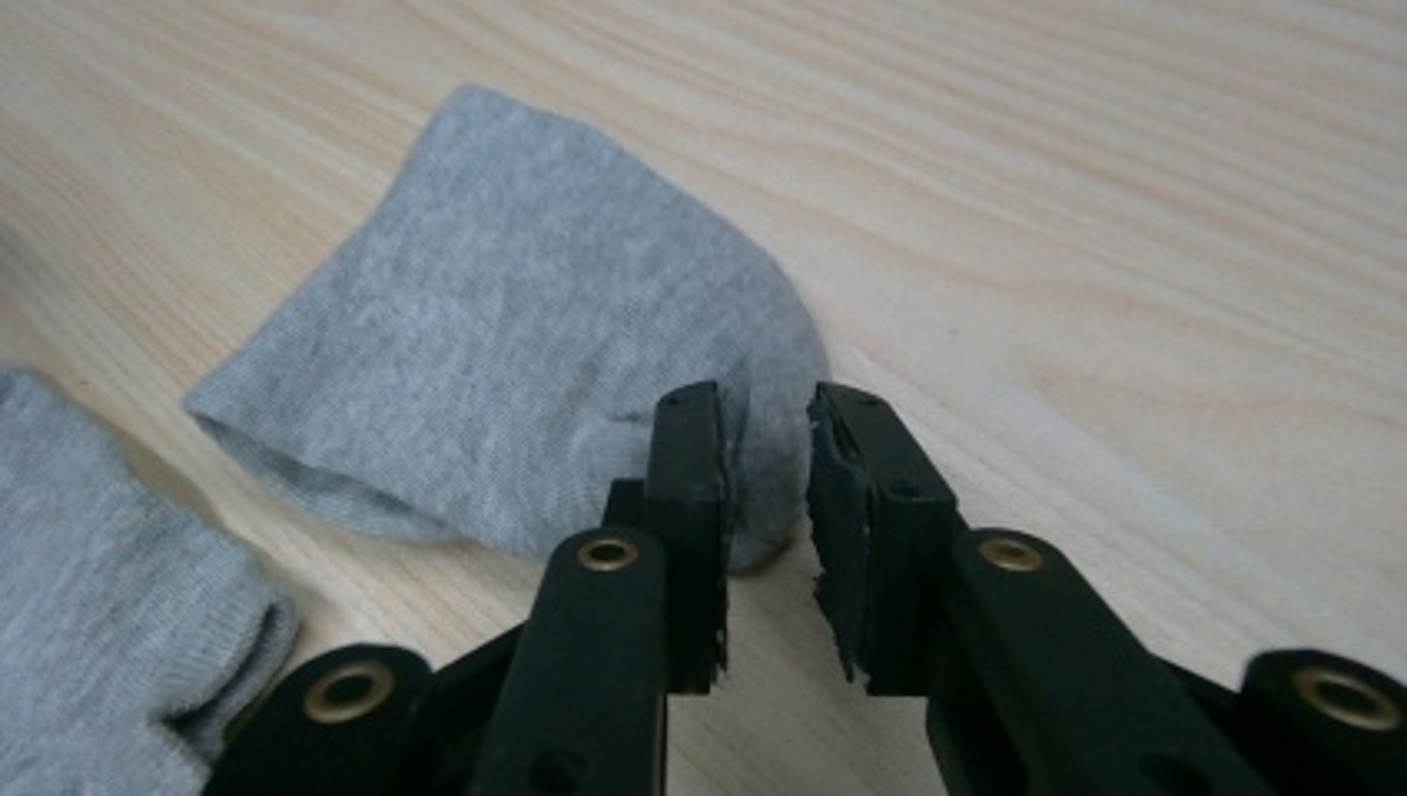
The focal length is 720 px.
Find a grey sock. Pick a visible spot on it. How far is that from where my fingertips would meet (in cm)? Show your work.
Where the fingertips would meet: pixel (759, 439), depth ~ 11.2 cm
Grey sock: pixel (539, 290), depth ~ 12.0 cm
Ahead = object depth - fingertip depth = 12.0 - 11.2 = 0.8 cm
Right of the fingertips ~ -3.6 cm
Down from the fingertips ~ -2.4 cm
Straight-line distance = sqrt(ahead**2 + right**2 + down**2) = sqrt(0.8**2 + (-3.6)**2 + (-2.4)**2) = 4.4 cm
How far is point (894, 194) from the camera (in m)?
0.150
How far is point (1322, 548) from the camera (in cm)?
11.1
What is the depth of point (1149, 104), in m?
0.155
